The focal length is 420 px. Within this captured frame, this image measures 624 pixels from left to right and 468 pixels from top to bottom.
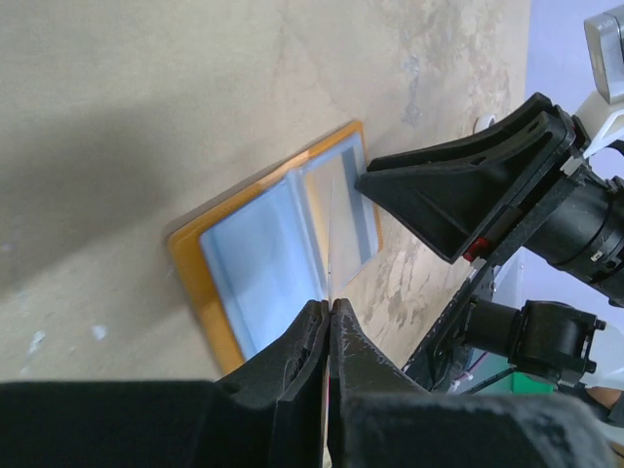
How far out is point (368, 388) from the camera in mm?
73

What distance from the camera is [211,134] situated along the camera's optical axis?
19.7 centimetres

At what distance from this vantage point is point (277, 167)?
234mm

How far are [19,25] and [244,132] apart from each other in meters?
0.094

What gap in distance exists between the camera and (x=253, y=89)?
0.692ft

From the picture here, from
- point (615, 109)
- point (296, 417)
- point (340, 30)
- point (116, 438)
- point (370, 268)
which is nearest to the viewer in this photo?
point (116, 438)

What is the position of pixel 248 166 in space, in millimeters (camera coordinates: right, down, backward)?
(-32, -34, -217)

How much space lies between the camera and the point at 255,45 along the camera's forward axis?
20.7 centimetres

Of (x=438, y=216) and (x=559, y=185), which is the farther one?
(x=438, y=216)

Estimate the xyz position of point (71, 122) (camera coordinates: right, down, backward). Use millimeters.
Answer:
(-83, -39, -153)

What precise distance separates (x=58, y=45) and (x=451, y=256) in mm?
217

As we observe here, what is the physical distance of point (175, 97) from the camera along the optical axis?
181 millimetres

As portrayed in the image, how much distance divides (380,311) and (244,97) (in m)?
0.224

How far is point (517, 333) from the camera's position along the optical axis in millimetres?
464

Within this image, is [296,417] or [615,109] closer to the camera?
[296,417]

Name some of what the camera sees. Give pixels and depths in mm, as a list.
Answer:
- thin pale sheet (331, 235): 280 mm

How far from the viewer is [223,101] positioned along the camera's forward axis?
7.83 inches

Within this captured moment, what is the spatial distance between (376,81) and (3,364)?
256 millimetres
